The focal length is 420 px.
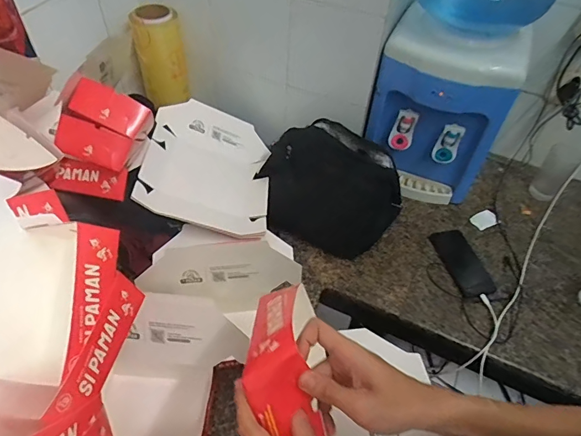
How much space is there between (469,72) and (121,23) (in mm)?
762

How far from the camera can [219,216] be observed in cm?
88.9

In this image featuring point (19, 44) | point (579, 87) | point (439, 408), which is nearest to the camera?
point (439, 408)

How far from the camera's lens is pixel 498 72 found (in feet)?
2.48

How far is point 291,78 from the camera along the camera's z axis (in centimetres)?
100.6

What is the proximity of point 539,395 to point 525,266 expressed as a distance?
10.07 inches

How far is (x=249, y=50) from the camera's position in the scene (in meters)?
1.01

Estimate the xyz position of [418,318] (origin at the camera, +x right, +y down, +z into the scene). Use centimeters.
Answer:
(25.3, 19.9, 82.6)

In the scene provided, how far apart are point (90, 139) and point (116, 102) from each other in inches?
2.99

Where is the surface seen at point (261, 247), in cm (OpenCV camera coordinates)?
(-5.1, 5.2, 73.0)

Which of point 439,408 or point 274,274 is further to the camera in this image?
point 274,274

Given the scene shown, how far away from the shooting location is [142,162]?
33.65 inches

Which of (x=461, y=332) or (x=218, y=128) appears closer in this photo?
(x=461, y=332)

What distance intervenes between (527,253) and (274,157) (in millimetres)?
599

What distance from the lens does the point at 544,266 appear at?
898mm

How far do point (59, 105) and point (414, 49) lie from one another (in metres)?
0.64

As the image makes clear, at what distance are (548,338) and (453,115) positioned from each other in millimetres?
472

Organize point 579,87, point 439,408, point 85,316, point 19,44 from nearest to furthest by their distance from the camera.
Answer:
1. point 439,408
2. point 85,316
3. point 19,44
4. point 579,87

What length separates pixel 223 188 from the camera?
0.94m

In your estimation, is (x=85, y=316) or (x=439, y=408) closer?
(x=439, y=408)

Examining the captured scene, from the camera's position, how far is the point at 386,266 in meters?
0.90

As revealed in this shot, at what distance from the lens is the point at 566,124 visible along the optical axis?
2.916 ft

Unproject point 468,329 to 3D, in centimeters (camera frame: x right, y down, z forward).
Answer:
(34.2, 21.4, 80.4)
